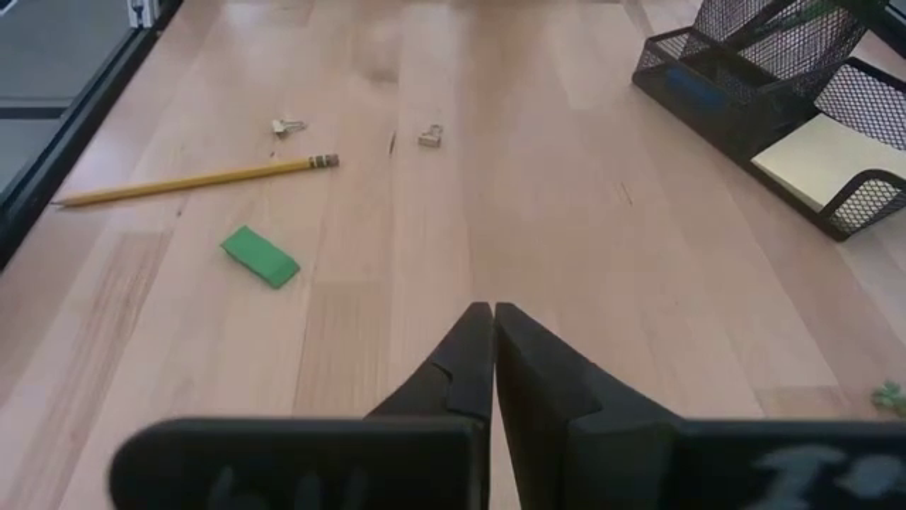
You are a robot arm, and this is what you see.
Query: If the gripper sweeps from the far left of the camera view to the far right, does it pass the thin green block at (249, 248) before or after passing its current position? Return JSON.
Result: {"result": "before"}
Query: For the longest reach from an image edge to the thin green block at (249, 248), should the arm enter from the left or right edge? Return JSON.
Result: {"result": "right"}
